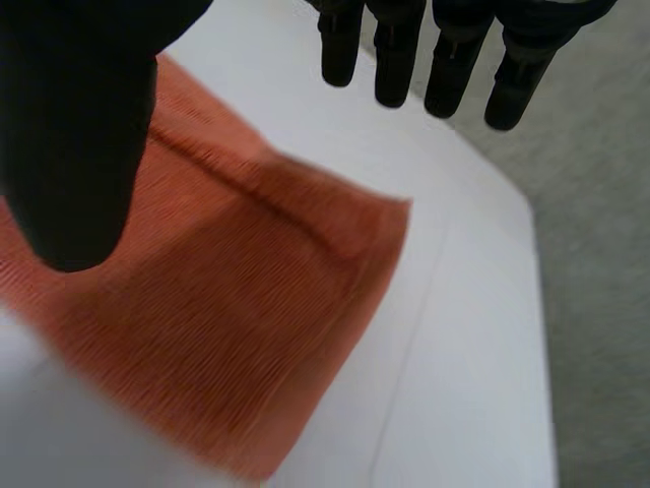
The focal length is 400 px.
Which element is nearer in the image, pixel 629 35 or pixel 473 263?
pixel 473 263

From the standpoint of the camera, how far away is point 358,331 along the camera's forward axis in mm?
231

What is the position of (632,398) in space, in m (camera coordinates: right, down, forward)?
(0.568, 0.288, 0.725)

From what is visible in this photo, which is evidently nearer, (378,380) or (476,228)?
(378,380)

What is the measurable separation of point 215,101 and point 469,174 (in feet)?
1.183

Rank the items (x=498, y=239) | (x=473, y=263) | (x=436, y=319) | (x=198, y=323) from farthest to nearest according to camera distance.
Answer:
1. (x=498, y=239)
2. (x=473, y=263)
3. (x=436, y=319)
4. (x=198, y=323)

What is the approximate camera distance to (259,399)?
6.90 inches

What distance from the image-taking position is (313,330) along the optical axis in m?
0.213

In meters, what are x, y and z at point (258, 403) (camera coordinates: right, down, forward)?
(-0.027, 0.071, 0.174)

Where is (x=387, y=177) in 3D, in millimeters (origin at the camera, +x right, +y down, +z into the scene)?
(62, -59, 377)

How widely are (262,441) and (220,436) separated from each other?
0.018m

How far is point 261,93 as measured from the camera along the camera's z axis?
0.341 meters

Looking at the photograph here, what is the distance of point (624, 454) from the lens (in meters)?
0.795

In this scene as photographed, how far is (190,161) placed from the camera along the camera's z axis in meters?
0.243

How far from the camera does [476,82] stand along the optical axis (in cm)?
57.4

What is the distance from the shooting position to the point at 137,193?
206mm

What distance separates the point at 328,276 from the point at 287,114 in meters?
0.167

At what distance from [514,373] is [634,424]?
684mm

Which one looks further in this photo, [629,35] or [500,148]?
[500,148]

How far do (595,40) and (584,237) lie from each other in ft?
0.927

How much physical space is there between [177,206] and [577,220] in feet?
2.020

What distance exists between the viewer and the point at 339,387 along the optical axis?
0.666 ft

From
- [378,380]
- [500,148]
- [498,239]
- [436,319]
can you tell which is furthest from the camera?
[500,148]
